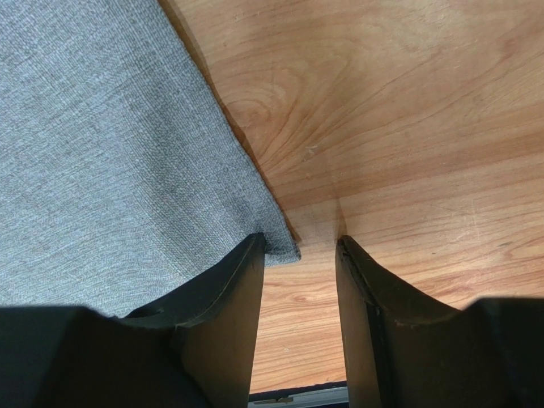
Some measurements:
Q1. Measure point x=368, y=25 to point x=272, y=246, straight line.
A: 9.1 cm
B: 16.0 cm
A1. A

Q2. What depth does the camera see point x=272, y=246 at?
A: 21.8 cm
B: 15.5 cm
A2. B

Q3. Point x=489, y=212 is how far from the camera?
A: 25.9 cm
B: 97.4 cm
C: 13.4 cm
D: 50.3 cm
A3. C

